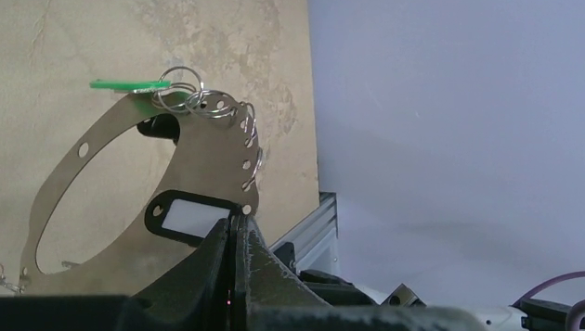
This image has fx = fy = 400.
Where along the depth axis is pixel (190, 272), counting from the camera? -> 8.9 centimeters
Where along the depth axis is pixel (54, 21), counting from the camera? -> 30.1 centimeters
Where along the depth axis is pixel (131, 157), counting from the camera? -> 37.8 centimeters
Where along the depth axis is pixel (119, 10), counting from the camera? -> 35.4 centimeters
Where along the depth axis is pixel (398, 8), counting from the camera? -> 68.3 centimeters
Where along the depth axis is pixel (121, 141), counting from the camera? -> 36.6 centimeters
